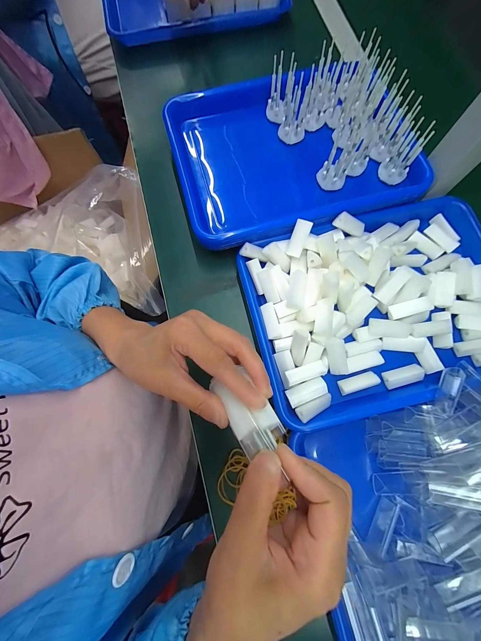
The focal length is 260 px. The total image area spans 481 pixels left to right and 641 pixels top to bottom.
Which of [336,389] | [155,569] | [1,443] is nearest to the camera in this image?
[1,443]

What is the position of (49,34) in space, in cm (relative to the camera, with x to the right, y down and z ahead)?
(-50.4, -75.4, 68.9)

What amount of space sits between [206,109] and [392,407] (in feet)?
1.618

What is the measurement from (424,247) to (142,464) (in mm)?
441

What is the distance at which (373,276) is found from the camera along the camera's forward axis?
32.9 centimetres

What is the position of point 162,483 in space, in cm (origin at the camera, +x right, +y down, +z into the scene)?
(-8.4, 17.7, 28.2)

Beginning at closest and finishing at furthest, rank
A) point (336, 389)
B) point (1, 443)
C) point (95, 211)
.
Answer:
point (1, 443) → point (336, 389) → point (95, 211)

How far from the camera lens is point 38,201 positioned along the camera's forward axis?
58.6 centimetres

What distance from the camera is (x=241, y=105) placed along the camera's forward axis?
1.322ft

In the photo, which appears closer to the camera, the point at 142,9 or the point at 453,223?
the point at 453,223

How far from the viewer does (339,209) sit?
1.104 feet

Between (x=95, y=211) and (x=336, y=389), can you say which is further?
(x=95, y=211)

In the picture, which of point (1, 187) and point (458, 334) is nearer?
point (458, 334)

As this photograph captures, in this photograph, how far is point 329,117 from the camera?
39.5cm

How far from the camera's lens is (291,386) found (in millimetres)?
306

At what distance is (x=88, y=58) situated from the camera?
748 mm

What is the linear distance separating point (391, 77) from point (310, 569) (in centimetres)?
52.3

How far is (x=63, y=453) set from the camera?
0.624ft

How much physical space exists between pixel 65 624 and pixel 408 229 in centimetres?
51.2

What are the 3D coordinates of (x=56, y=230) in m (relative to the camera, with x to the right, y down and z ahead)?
(-0.410, -0.200, 0.579)

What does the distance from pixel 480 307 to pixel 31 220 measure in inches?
32.80

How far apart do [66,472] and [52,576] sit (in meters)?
0.058

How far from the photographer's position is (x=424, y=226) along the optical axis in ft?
1.236
